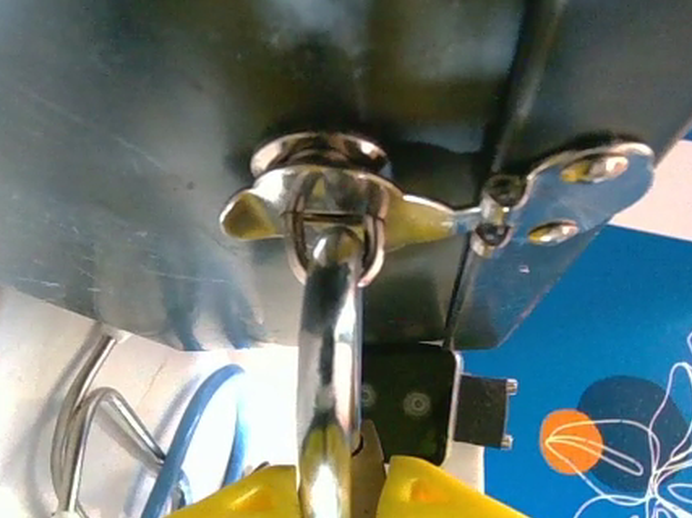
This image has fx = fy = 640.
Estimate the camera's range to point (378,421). Approx. 8.2 in.
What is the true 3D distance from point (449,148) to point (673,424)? Approx. 25.9 in.
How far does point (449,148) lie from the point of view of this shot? Approx. 2.7 in.
